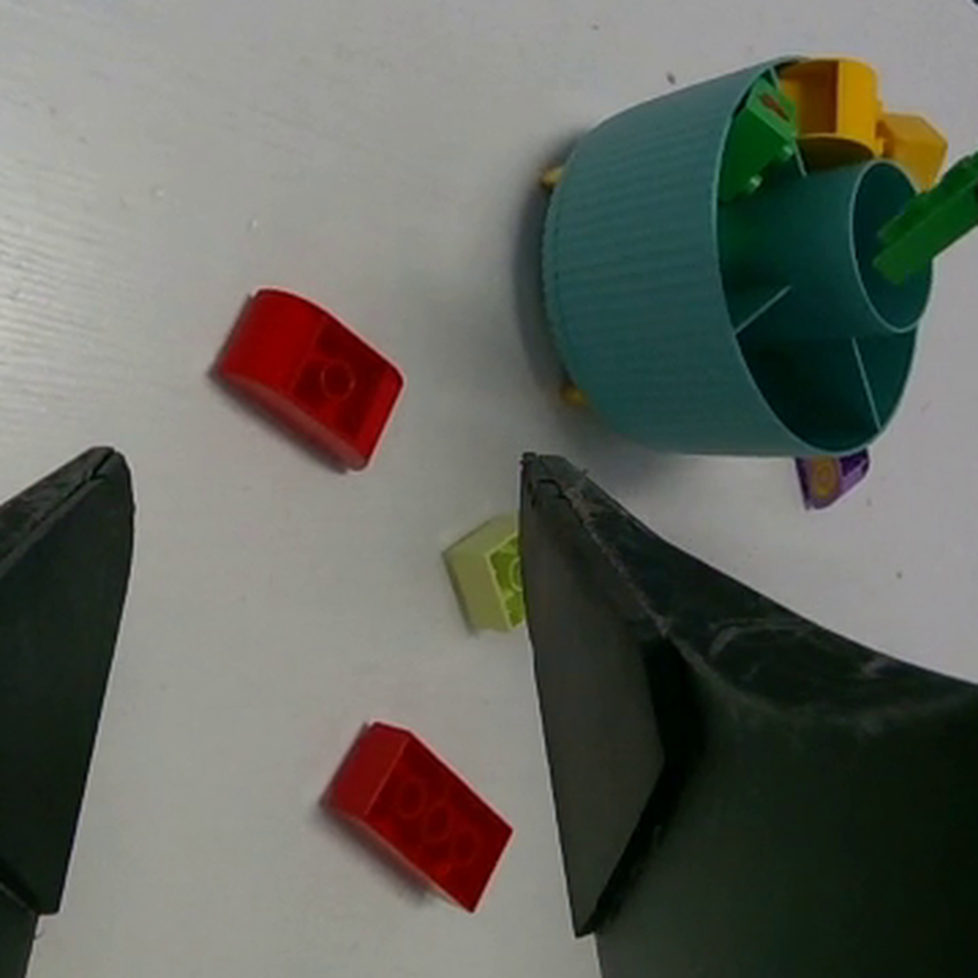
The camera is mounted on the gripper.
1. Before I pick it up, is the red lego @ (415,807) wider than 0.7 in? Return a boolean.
True
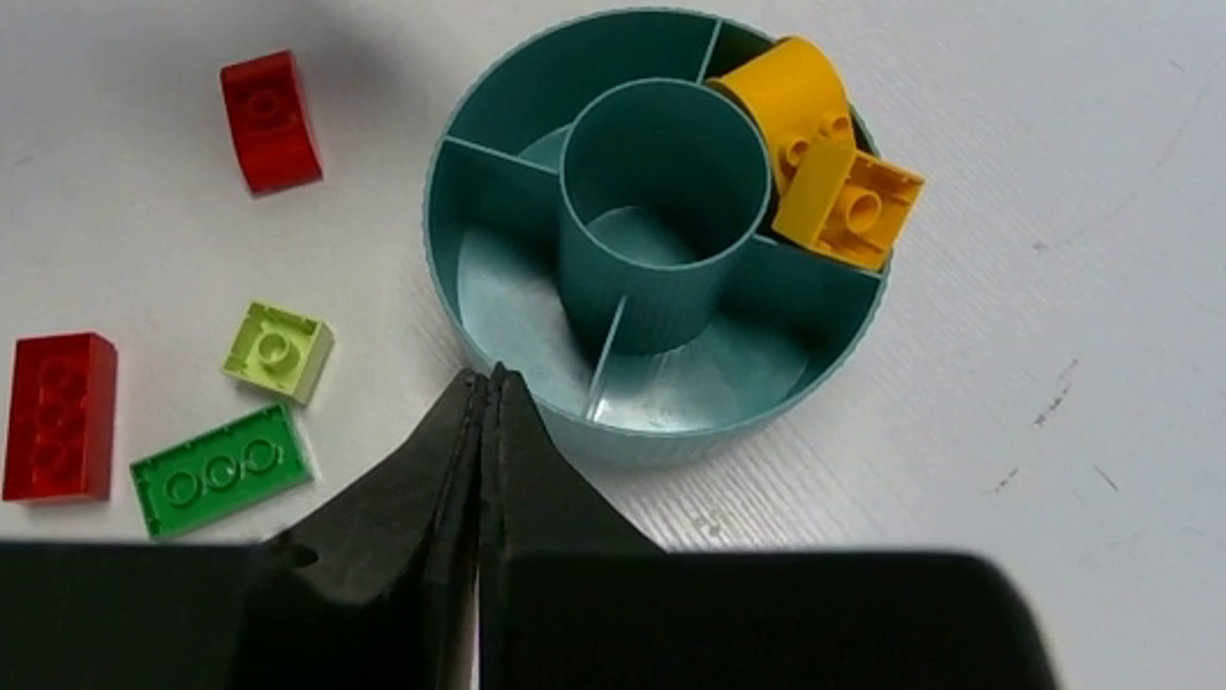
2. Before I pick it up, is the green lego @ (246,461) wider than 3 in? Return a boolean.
False
